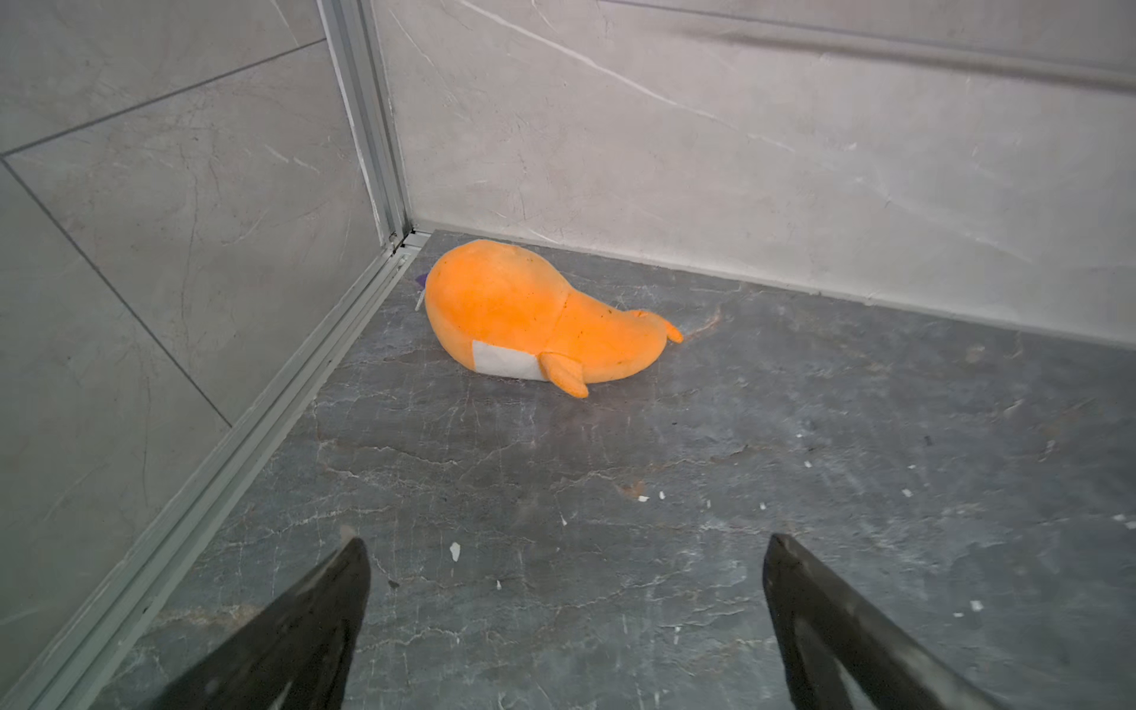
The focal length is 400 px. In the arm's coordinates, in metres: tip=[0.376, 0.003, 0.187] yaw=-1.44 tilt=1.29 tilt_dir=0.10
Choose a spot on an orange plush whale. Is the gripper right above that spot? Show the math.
Orange plush whale: pixel (540, 320)
Where the gripper would land: (536, 690)
Error right in the picture ≈ -0.011 m
Error up in the picture ≈ 0.191 m
Picture right, in the arm's axes = (cos(yaw), sin(yaw)) = (cos(-1.44), sin(-1.44)) = (0.130, -0.991)
Picture up, in the arm's axes = (-sin(yaw), cos(yaw)) = (0.991, 0.130)
Move = error right × picture right + error up × picture up = -0.011 × (0.130, -0.991) + 0.191 × (0.991, 0.130) = (0.188, 0.036) m
Target = tip + move = (0.376, 0.003) + (0.188, 0.036) = (0.564, 0.039) m
Length of the move = √(0.188² + 0.036²) = 0.191 m
Lined up (within 0.02 m)? 0.191 ≥ 0.02, so no
